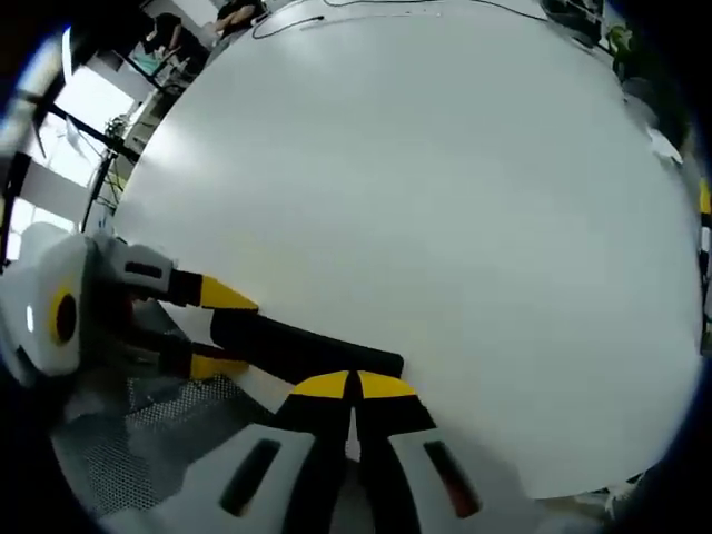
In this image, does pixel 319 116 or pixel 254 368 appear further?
pixel 319 116

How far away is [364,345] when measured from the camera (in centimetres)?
14.0

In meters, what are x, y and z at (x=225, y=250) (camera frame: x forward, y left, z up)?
(0.191, 0.119, 0.015)

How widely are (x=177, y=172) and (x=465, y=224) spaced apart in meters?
0.39

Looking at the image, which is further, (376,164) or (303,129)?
(303,129)

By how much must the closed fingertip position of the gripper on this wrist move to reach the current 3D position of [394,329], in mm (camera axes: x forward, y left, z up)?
(10, -13, 17)

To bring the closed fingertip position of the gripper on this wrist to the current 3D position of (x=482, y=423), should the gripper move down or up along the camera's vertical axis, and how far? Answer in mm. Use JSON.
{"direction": "down", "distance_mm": 45}

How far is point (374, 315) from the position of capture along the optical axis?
5.61 inches

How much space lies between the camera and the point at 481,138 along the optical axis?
0.473 ft

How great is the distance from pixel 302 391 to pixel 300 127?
220 millimetres

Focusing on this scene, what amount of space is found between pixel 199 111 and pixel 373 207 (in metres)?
0.44

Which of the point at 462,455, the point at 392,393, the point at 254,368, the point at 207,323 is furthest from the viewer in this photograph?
the point at 207,323

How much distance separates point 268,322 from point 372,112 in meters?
0.19

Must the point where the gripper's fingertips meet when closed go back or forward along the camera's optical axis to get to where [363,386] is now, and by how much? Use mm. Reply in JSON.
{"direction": "back", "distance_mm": 36}

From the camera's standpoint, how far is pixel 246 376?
0.16 meters

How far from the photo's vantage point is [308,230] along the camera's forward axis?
0.17 m

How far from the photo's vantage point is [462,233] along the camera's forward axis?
0.14m

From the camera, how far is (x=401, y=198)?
5.99 inches

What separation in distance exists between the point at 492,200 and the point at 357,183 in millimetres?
97

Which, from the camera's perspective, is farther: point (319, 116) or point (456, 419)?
point (319, 116)

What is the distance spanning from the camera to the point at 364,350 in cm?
13.3

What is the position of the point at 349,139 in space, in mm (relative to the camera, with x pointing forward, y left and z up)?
(175, 4, 106)

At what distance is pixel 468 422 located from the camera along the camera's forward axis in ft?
0.37

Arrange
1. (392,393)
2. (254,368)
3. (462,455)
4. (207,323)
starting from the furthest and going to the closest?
(207,323)
(254,368)
(462,455)
(392,393)

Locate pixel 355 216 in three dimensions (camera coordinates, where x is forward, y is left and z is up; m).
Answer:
(0.159, 0.000, 0.035)

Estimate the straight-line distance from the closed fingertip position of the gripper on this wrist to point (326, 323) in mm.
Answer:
42

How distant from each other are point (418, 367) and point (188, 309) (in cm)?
22.0
